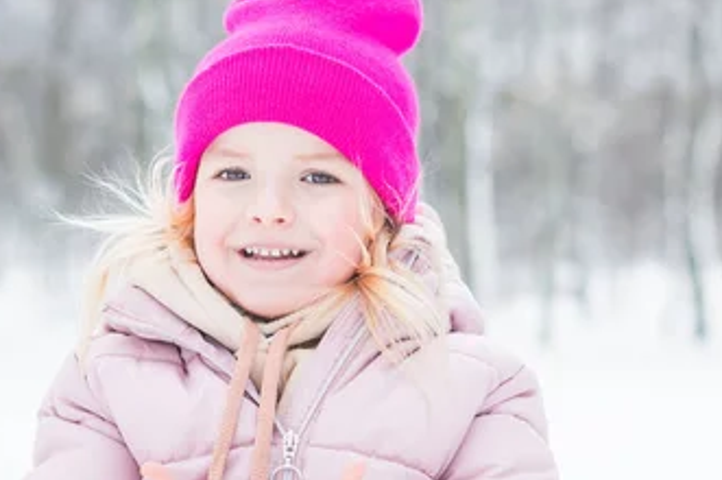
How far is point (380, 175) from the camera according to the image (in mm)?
1358

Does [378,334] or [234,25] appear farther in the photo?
[234,25]

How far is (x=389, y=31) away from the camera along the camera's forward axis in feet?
4.78

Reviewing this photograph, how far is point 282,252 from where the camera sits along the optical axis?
126 cm

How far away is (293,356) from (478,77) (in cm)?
878

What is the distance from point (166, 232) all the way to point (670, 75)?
45.7 feet

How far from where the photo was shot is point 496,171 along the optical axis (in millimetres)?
22227

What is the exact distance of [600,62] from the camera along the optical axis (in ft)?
47.1

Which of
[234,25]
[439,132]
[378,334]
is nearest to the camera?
[378,334]

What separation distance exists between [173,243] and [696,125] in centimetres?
1172

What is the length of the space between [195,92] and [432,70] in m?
9.36

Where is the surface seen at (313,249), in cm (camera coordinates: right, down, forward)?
(-7, 1, 126)

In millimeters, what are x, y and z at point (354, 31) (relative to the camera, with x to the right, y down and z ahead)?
(-9, -324, 1420)

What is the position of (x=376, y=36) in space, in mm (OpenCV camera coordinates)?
(26, -324, 1446)

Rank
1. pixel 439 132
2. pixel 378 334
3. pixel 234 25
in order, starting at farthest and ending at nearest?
pixel 439 132, pixel 234 25, pixel 378 334

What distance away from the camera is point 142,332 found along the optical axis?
1282 millimetres

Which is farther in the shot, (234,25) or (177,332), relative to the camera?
(234,25)

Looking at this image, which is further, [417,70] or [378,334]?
[417,70]

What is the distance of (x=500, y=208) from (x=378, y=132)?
2325 centimetres

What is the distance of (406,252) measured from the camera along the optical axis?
4.59ft

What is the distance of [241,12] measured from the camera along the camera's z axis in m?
1.50

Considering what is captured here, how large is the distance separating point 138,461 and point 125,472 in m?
0.03

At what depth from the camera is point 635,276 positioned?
26.5 m
